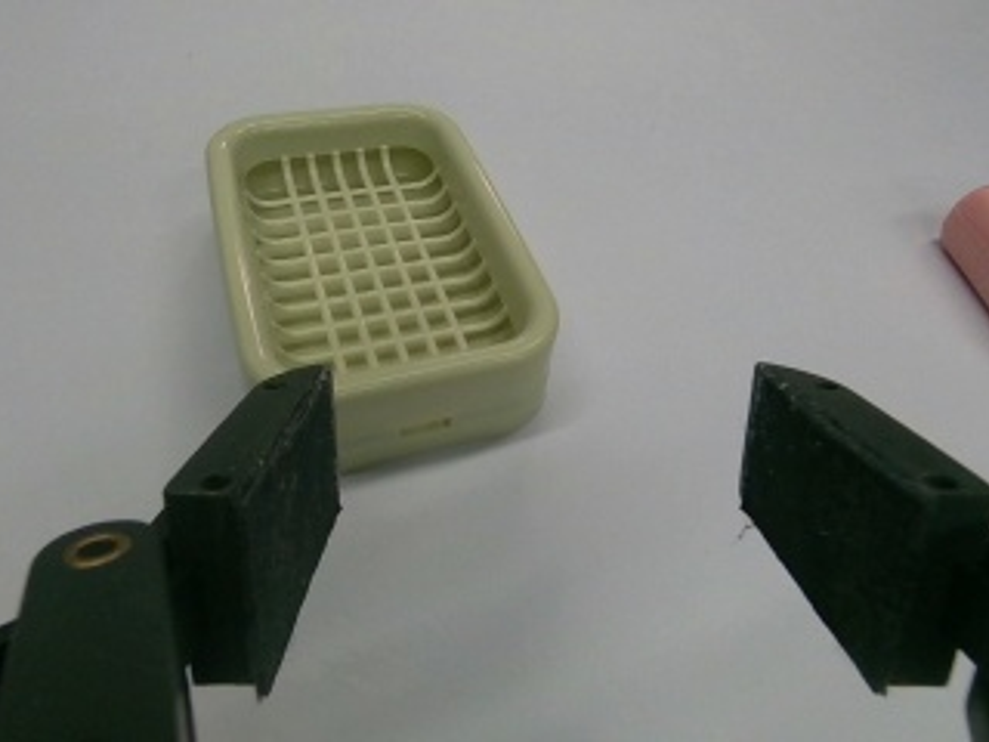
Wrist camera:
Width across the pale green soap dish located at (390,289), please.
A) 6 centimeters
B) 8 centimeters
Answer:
B
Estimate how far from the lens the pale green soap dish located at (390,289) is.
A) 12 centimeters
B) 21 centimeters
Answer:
B
